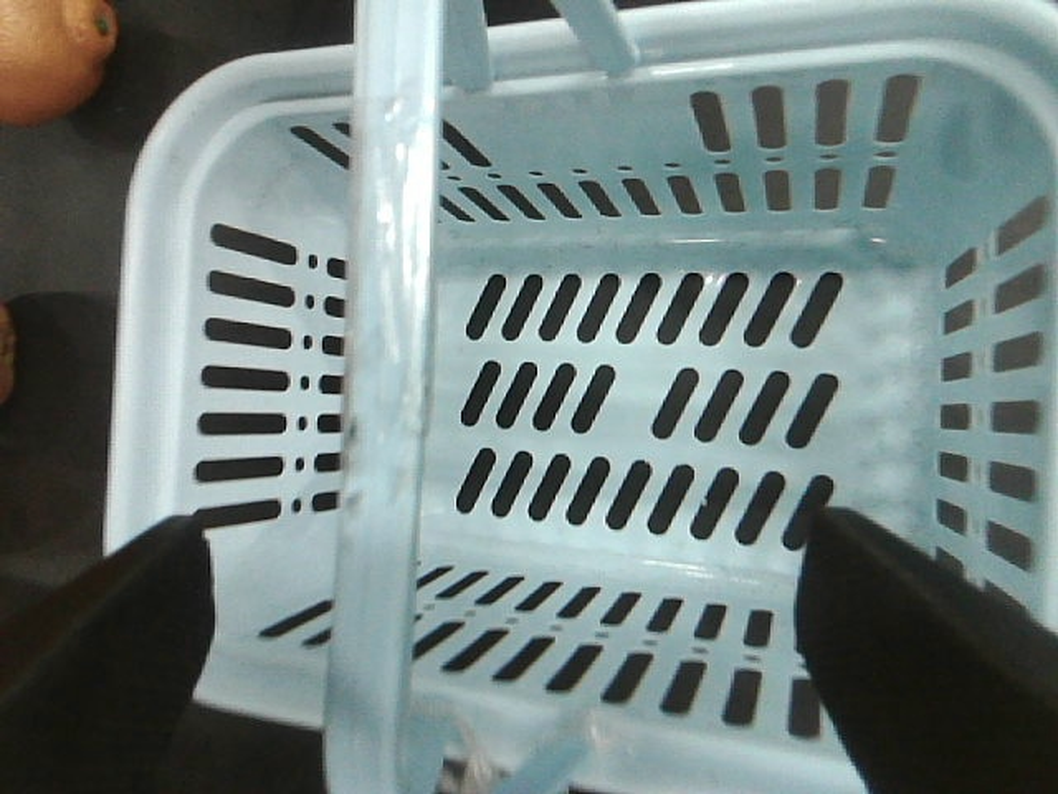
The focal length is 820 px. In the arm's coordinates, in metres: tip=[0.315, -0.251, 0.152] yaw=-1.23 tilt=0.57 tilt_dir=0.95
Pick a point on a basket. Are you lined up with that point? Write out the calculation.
Basket: pixel (733, 288)
Going straight down, the gripper lands at: (689, 483)
Offset right in the image ≈ 0.019 m
Offset up in the image ≈ 0.079 m
Image right, in the arm's axes = (cos(yaw), sin(yaw)) = (cos(-1.23), sin(-1.23)) = (0.334, -0.942)
Image up, in the arm's axes = (-sin(yaw), cos(yaw)) = (0.942, 0.334)
Move = offset right × image right + offset up × image up = 0.019 × (0.334, -0.942) + 0.079 × (0.942, 0.334) = (0.081, 0.008) m
New position = tip + move = (0.315, -0.251) + (0.081, 0.008) = (0.396, -0.243) m
Distance to move = √(0.081² + 0.008²) = 0.081 m
Lined up (within 0.02 m)? 0.081 ≥ 0.02, so no
